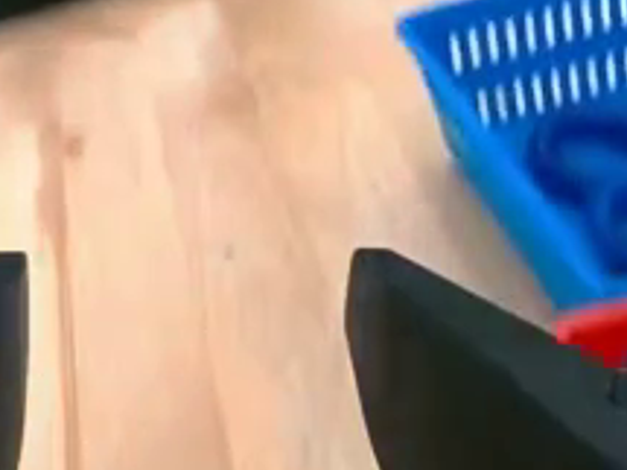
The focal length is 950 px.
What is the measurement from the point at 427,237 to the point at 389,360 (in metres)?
0.261

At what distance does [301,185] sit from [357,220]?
0.032 m

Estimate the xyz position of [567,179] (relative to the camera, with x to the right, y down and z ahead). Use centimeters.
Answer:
(8.6, -2.1, 36.2)

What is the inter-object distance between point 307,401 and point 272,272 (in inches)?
2.33

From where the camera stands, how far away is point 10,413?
0.293 ft

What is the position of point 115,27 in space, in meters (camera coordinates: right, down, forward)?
(-0.112, -0.117, 0.517)

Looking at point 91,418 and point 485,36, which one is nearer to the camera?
point 91,418

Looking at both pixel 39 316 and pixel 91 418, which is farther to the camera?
pixel 39 316

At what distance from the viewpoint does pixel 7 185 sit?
420 mm

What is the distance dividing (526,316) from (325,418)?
2.89 inches

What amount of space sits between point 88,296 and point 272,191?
3.39 inches

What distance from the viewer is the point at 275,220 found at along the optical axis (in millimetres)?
377

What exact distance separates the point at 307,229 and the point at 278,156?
50 mm

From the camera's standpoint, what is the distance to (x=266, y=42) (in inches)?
18.84

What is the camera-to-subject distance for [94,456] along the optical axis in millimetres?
304

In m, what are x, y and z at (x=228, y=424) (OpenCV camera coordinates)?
(-0.028, 0.060, 0.308)

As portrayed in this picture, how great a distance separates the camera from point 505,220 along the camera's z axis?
1.112ft

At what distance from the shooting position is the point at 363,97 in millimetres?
428

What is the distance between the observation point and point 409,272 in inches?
4.07

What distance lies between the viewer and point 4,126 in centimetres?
45.7
